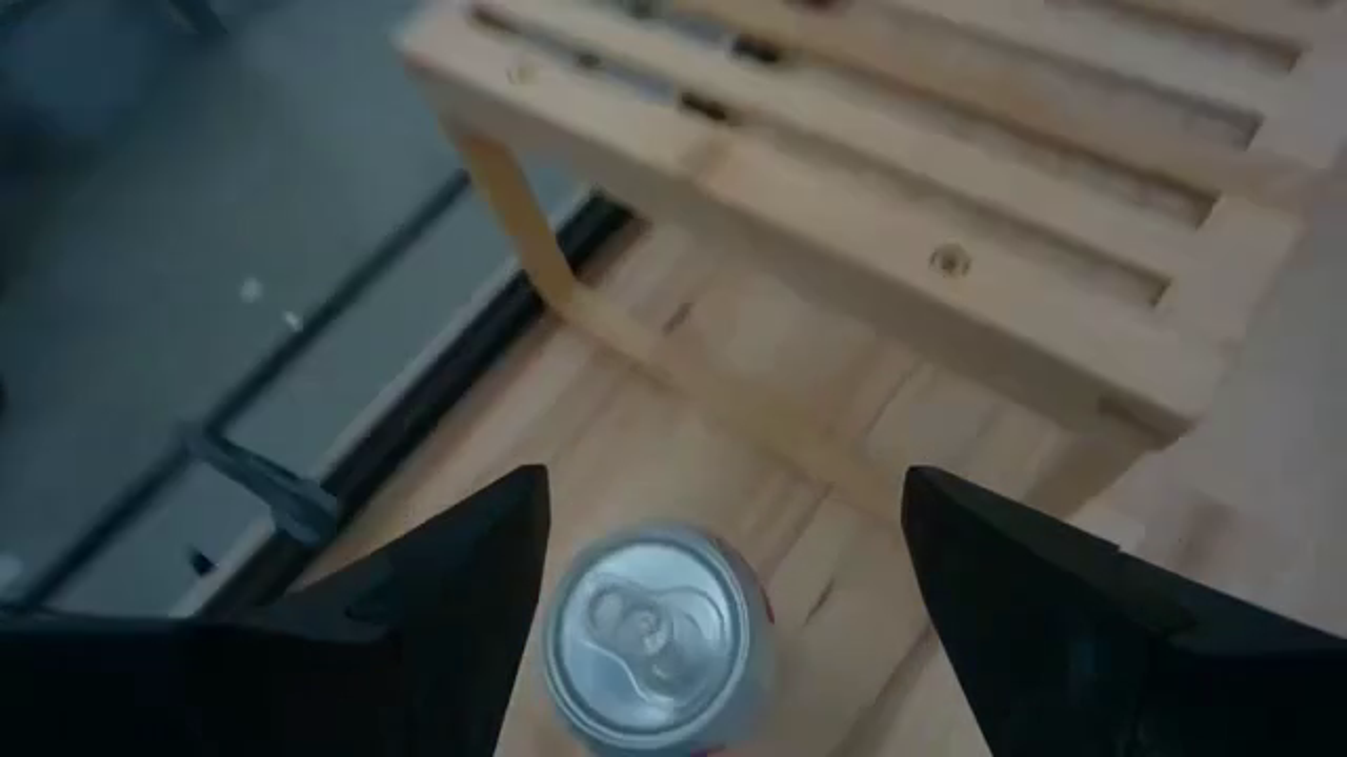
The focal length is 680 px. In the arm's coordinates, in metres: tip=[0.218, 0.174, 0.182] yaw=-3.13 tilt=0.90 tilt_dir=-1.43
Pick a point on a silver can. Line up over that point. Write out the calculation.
Silver can: at (657, 638)
Going straight down, the gripper lands at: (788, 676)
Offset right in the picture ≈ -0.028 m
Offset up in the picture ≈ -0.008 m (measured parallel to the ground, though from here the point appears above the landing spot)
Picture right, in the arm's axes = (cos(yaw), sin(yaw)) = (cos(-3.13), sin(-3.13)) = (-1.000, -0.012)
Picture up, in the arm's axes = (-sin(yaw), cos(yaw)) = (0.012, -1.000)
Move = offset right · picture right + offset up · picture up = -0.028 · (-1.000, -0.012) + (-0.008) · (0.012, -1.000) = (0.028, 0.008) m
Goal = tip + move = (0.218, 0.174) + (0.028, 0.008) = (0.246, 0.182) m
Distance to move = √(0.028² + 0.008²) = 0.029 m
Lined up already (within 0.02 m)? 0.029 ≥ 0.02, so no
